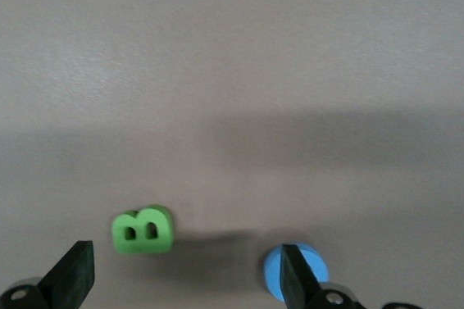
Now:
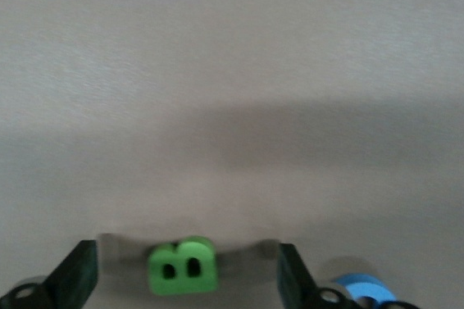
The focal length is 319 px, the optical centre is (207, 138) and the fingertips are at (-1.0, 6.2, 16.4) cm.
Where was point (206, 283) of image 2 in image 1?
[162, 244]
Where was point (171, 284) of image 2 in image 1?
[131, 245]
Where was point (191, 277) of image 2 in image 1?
[149, 239]
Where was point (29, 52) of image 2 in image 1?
[26, 48]
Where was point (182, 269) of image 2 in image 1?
[141, 231]
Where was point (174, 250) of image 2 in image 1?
[135, 215]
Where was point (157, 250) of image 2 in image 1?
[121, 215]
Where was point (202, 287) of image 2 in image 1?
[157, 247]
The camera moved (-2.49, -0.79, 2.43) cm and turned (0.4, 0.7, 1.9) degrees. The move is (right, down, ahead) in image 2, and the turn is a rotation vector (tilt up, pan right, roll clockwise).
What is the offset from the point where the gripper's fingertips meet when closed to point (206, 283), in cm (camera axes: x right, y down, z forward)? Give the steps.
Match in image 1: (162, 244)
Lens distortion: small
Without the rotation = (162, 244) rotated by (-0.4, -0.7, -1.9) degrees = (162, 248)
Shift in x = 162 - 206 = -44 px
Pixels from centre = 162 - 207 = -45 px
Depth = (focal length · move right - pixels from centre · move ahead) / shift = (319 · (-2.49) - (-45) · 2.43) / (-44) = (-794.31 - (-109.35)) / (-44) = -684.96 / (-44) = 15.6 cm
Right of the camera = (x - centre x) · depth / focal length = (206 - 207) · 15.6 / 319 = 0.0 cm
Down from the camera = (y - centre y) · depth / focal length = (283 - 138) · 15.6 / 319 = 7.1 cm
Offset = (right, down, depth) - fingertips = (0.0, 7.1, 15.6) - (-1.0, 6.2, 16.4) = (1.0, 0.9, -0.8) cm
Would closing now pinch that exact spot? yes
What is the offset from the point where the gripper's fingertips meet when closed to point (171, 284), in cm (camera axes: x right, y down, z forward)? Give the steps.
Match in image 1: (131, 245)
Lens distortion: small
Without the rotation = (131, 245) rotated by (-0.4, -0.7, -1.9) degrees = (130, 250)
Shift in x = 130 - 171 = -41 px
Pixels from centre = 130 - 207 = -77 px
Depth = (focal length · move right - pixels from centre · move ahead) / shift = (319 · (-2.49) - (-77) · 2.43) / (-41) = (-794.31 - (-187.11)) / (-41) = -607.2 / (-41) = 14.8 cm
Right of the camera = (x - centre x) · depth / focal length = (171 - 207) · 14.8 / 319 = -1.7 cm
Down from the camera = (y - centre y) · depth / focal length = (284 - 138) · 14.8 / 319 = 6.8 cm
Offset = (right, down, depth) - fingertips = (-1.7, 6.8, 14.8) - (-1.0, 6.2, 16.4) = (-0.7, 0.6, -1.6) cm
Would closing now pinch that exact spot? yes
